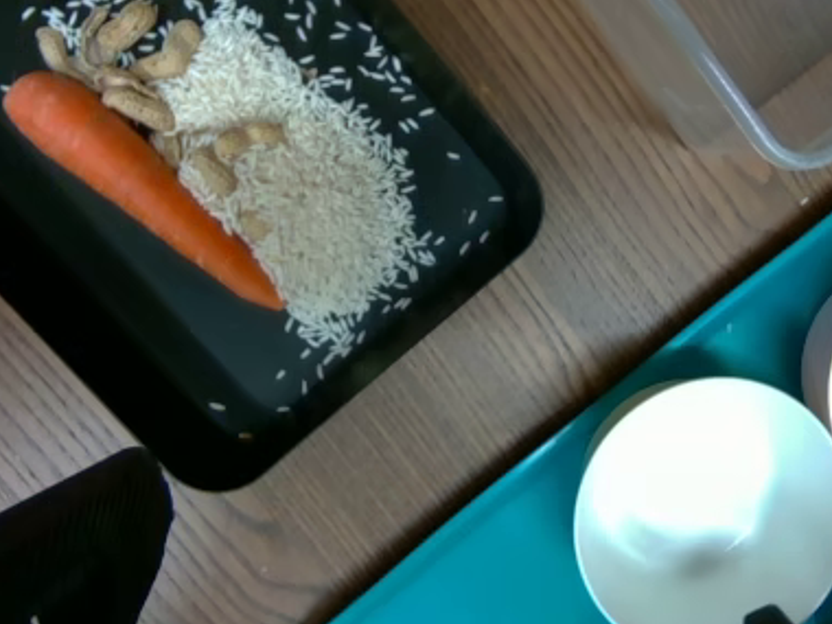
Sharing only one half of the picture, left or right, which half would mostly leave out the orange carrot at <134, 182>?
right
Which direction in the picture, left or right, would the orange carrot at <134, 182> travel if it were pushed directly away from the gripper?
left
